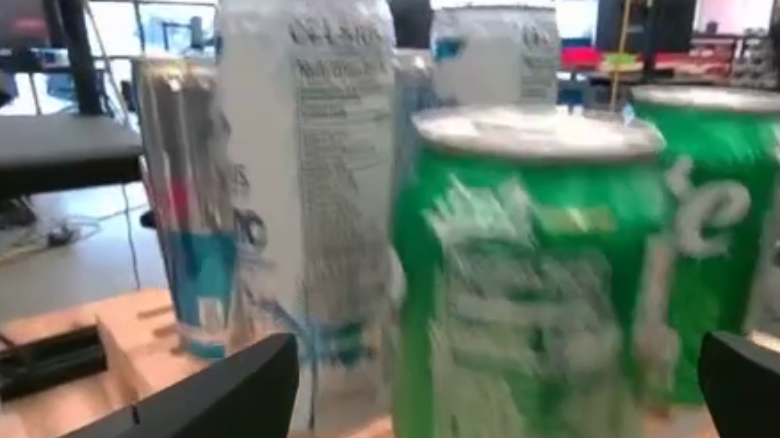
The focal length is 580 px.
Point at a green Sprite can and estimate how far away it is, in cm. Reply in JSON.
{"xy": [533, 203], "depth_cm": 11.0}
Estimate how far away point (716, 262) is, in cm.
20.1
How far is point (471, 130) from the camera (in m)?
0.122
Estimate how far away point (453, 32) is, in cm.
23.9
